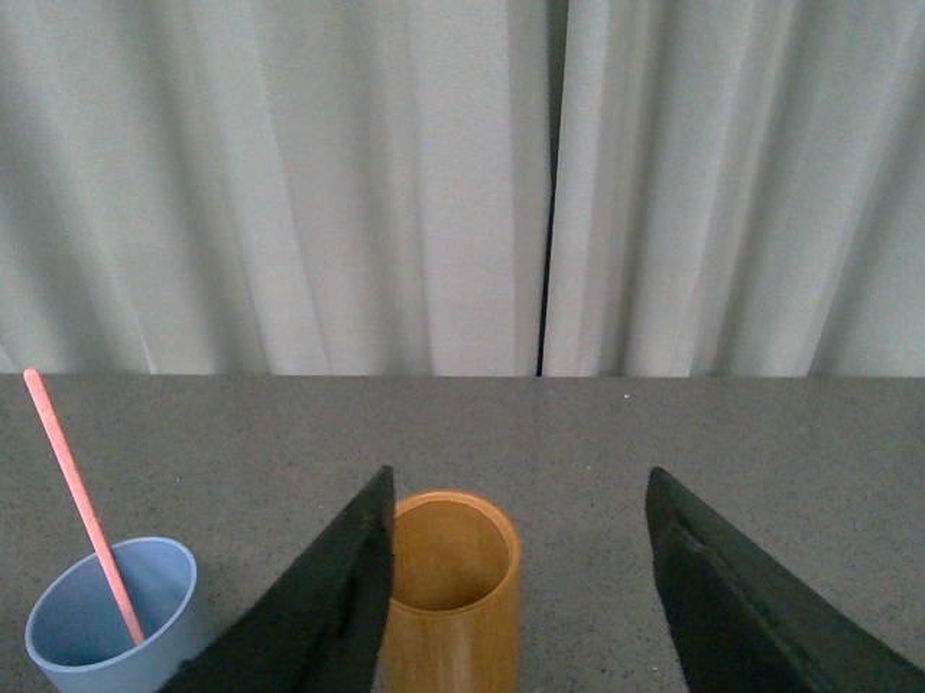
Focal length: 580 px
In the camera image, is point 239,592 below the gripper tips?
Yes.
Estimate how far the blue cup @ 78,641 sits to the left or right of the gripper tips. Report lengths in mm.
Maybe 218 millimetres to the left.
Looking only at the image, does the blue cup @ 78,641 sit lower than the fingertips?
Yes.
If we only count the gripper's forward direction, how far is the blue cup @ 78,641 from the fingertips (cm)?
Approximately 11.3 centimetres.
